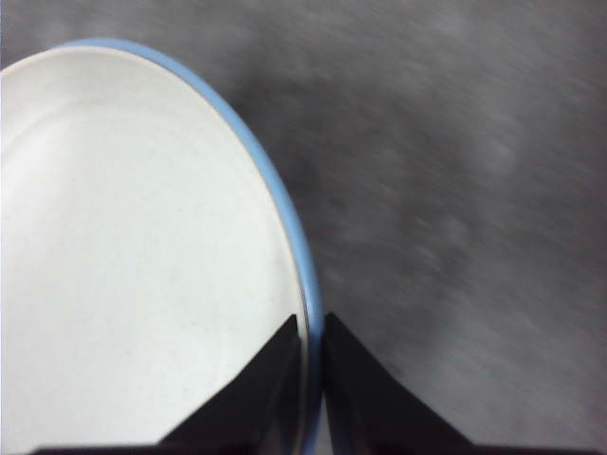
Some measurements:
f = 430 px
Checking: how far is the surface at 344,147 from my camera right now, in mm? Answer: I'd estimate 244 mm.
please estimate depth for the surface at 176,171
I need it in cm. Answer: 13.6 cm or so.
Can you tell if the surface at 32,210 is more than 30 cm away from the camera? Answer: no
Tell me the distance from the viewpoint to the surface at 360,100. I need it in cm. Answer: Depth: 24.7 cm.
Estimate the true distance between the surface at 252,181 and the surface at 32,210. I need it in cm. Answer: My estimate is 9.5 cm.
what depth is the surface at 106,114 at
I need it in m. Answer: 0.146 m from the camera.
